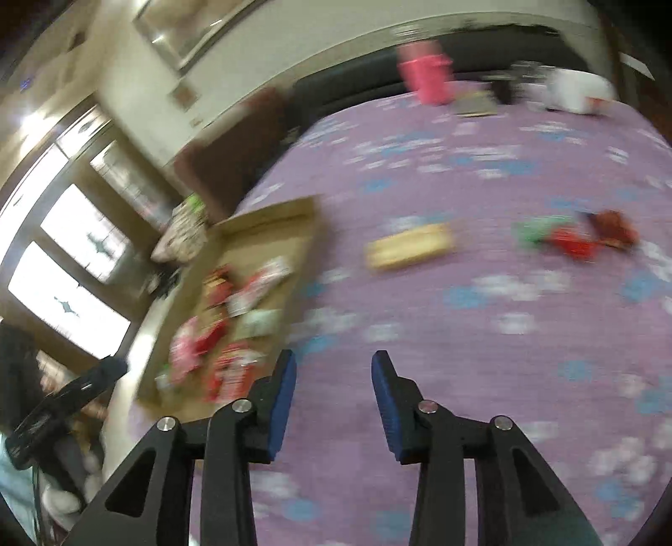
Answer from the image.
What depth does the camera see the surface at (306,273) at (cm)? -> 26.5 cm, roughly.
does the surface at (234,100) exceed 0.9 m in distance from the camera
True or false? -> true
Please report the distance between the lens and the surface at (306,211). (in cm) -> That's 31.2 cm.
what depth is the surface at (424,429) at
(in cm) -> Somewhere near 6.9 cm.
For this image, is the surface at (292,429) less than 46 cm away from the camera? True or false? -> true
